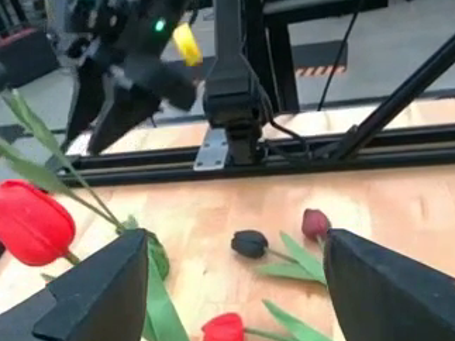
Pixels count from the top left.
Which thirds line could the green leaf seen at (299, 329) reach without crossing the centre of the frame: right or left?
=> right
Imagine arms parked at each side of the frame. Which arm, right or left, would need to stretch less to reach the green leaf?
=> right
